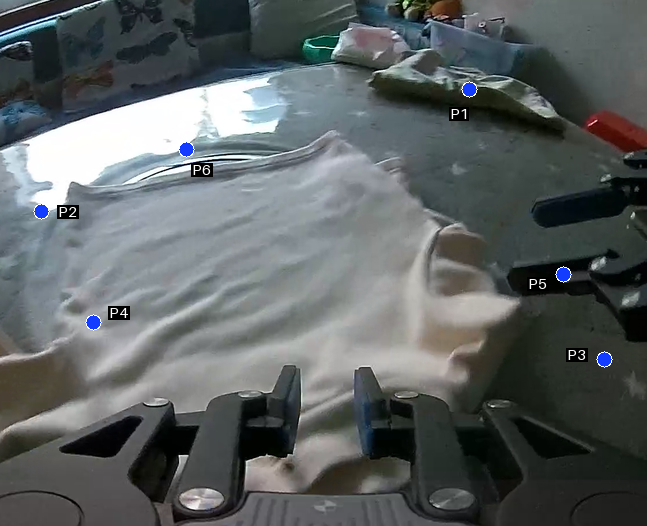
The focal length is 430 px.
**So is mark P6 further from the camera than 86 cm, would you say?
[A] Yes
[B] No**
[B] No

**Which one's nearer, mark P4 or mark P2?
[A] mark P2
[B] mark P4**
[B] mark P4

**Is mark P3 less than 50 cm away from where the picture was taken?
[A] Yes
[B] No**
[A] Yes

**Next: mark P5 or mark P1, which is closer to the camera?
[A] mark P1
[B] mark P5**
[B] mark P5

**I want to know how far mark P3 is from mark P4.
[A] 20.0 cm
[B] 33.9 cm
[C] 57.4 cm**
[B] 33.9 cm

